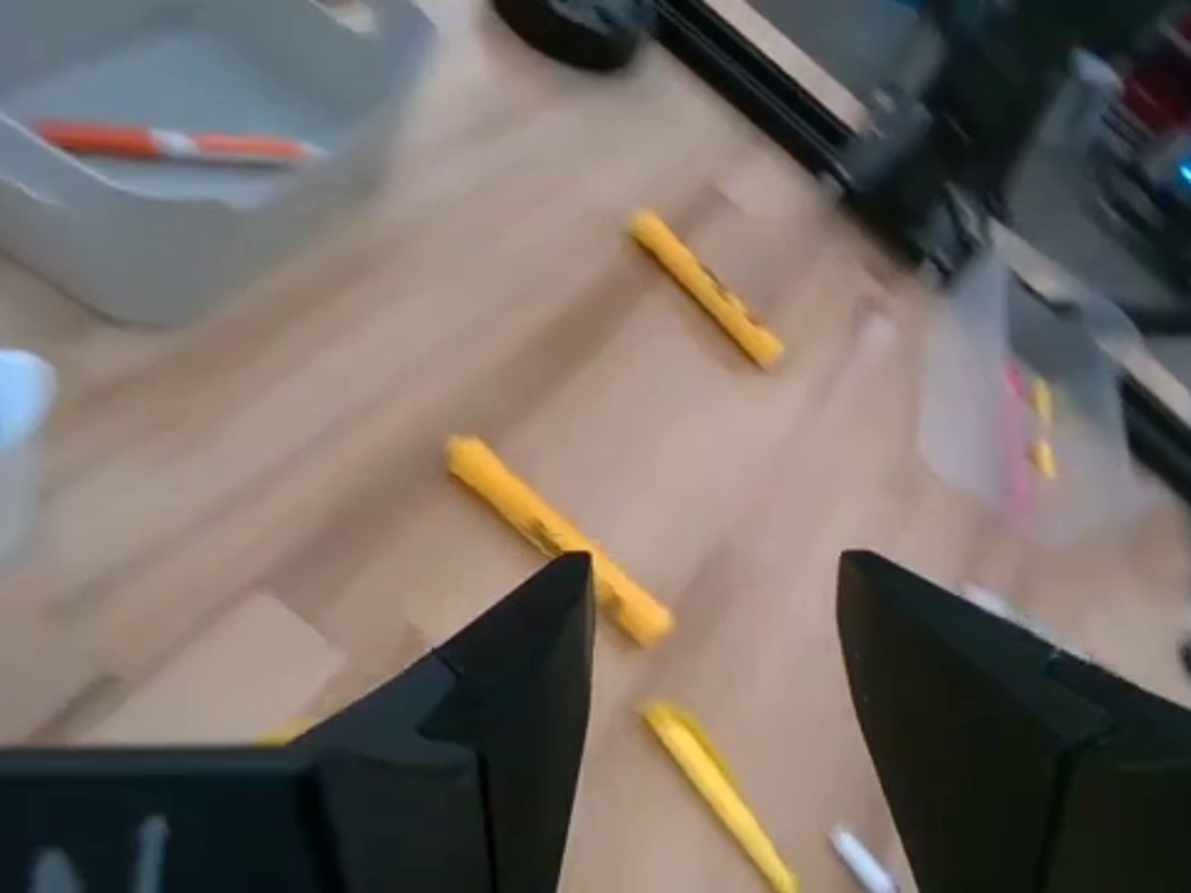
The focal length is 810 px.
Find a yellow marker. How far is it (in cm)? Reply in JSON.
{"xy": [646, 618], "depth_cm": 34.1}
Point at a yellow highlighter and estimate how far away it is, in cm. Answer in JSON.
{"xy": [673, 723], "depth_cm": 32.7}
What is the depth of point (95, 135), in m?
0.339
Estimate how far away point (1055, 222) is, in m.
3.243
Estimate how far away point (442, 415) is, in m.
0.365
